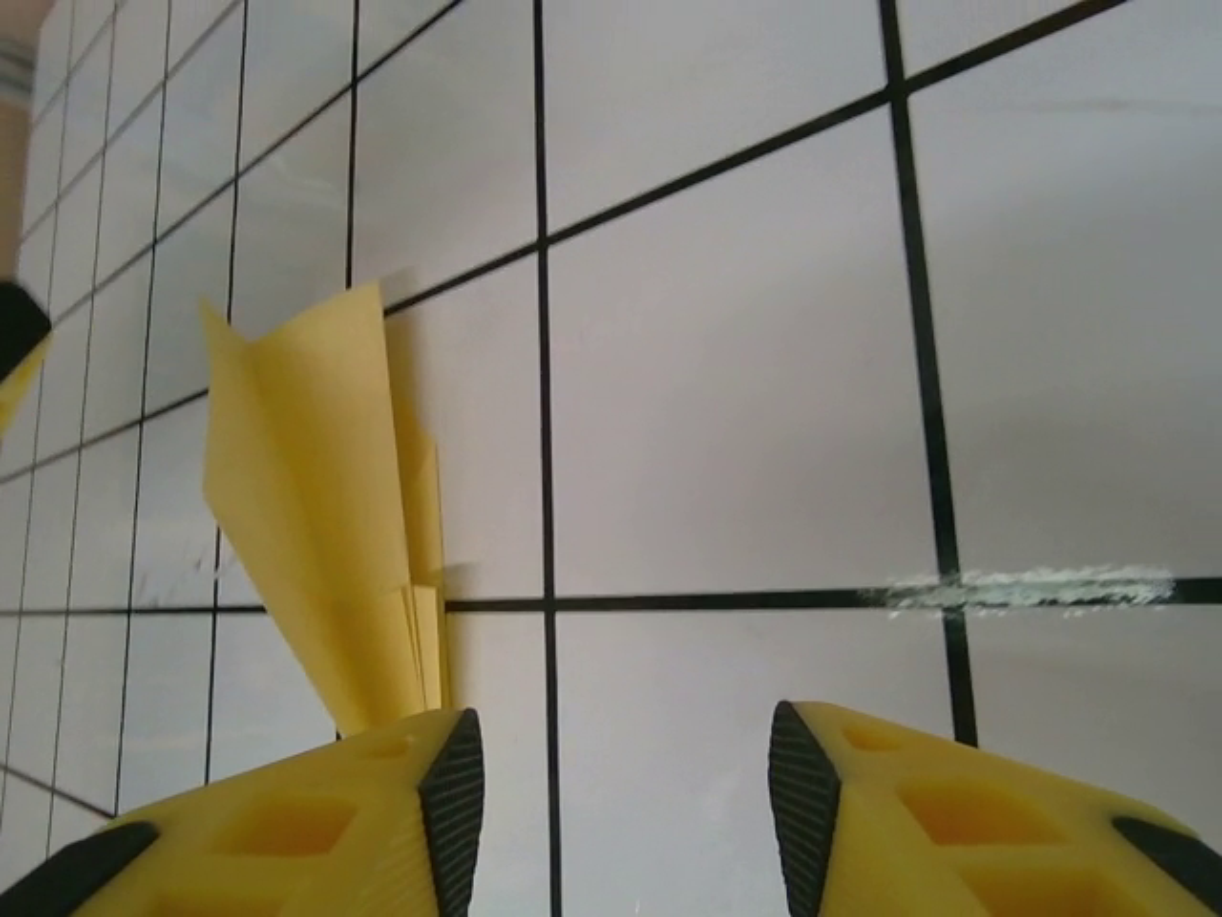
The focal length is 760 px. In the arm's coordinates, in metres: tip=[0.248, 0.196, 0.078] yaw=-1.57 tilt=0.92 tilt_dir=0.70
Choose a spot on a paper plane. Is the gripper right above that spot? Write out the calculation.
Paper plane: pixel (325, 507)
Spot straight below the gripper: (854, 694)
Error right in the image: about -0.171 m
Error up in the image: about 0.052 m
Image right, in the arm's axes = (cos(yaw), sin(yaw)) = (cos(-1.57), sin(-1.57)) = (0.001, -1.000)
Image up, in the arm's axes = (-sin(yaw), cos(yaw)) = (1.000, 0.001)
Move = error right * image right + error up * image up = -0.171 * (0.001, -1.000) + 0.052 * (1.000, 0.001) = (0.052, 0.171) m
Goal = tip + move = (0.248, 0.196) + (0.052, 0.171) = (0.300, 0.367) m
Length of the move = sqrt(0.052^2 + 0.171^2) = 0.179 m
Lined up (within 0.02 m)? 0.179 >= 0.02, so no
